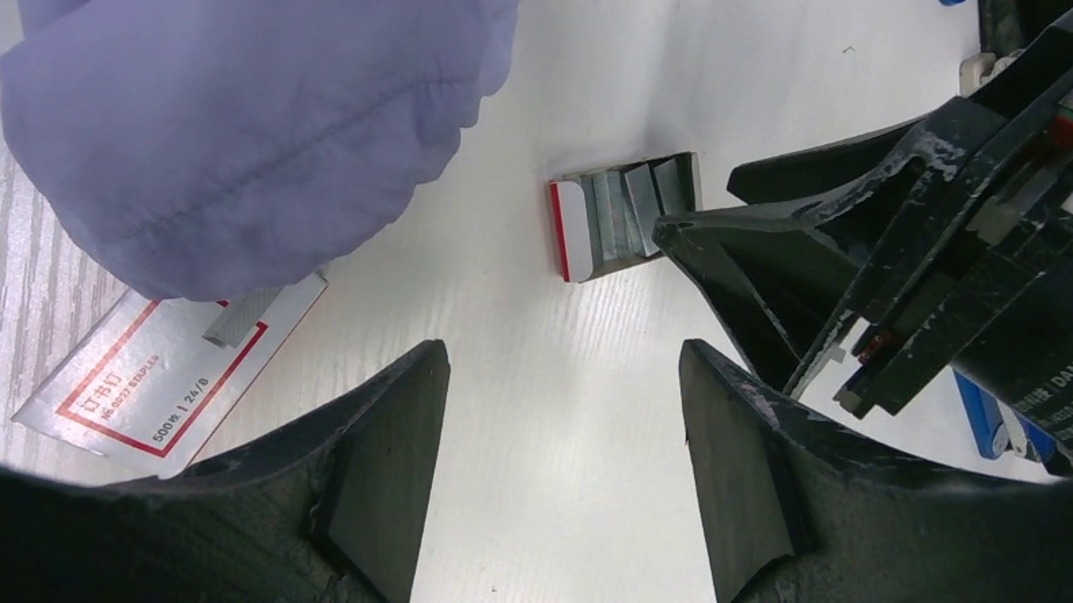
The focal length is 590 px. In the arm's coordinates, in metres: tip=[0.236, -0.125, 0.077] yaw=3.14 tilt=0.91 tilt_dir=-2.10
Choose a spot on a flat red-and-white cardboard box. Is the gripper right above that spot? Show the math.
Flat red-and-white cardboard box: pixel (135, 386)
Spot straight below the gripper: (455, 311)
Offset right in the picture ≈ -0.093 m
Offset up in the picture ≈ -0.008 m
Picture right, in the arm's axes = (cos(yaw), sin(yaw)) = (cos(3.14), sin(3.14)) = (-1.000, 0.002)
Picture up, in the arm's axes = (-sin(yaw), cos(yaw)) = (-0.002, -1.000)
Move = offset right × picture right + offset up × picture up = -0.093 × (-1.000, 0.002) + (-0.008) × (-0.002, -1.000) = (0.093, 0.008) m
New position = tip + move = (0.236, -0.125) + (0.093, 0.008) = (0.329, -0.117) m
Length of the move = √(0.093² + 0.008²) = 0.093 m
Lined up (within 0.02 m)? 0.093 ≥ 0.02, so no
